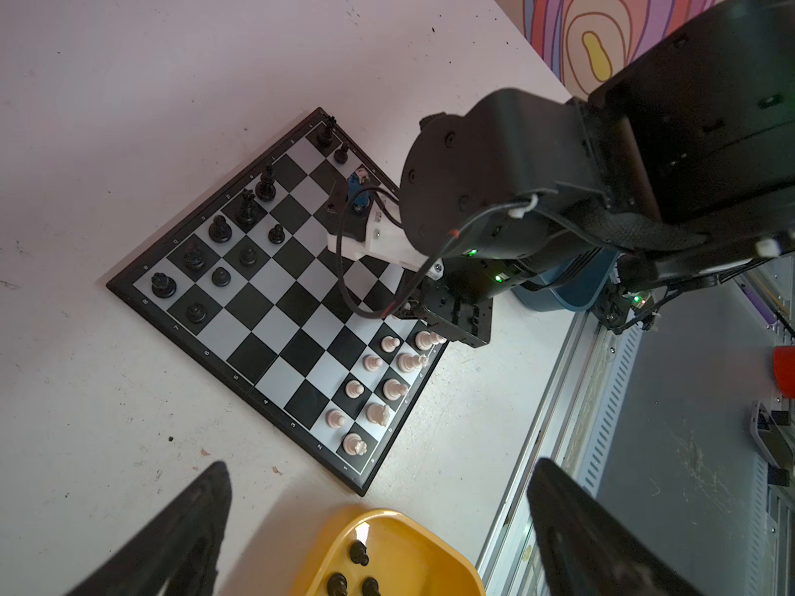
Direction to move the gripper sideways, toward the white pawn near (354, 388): left.
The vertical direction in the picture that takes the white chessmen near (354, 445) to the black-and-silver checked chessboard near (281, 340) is up.
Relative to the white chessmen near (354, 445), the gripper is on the right.
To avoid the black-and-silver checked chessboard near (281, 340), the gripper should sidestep right.
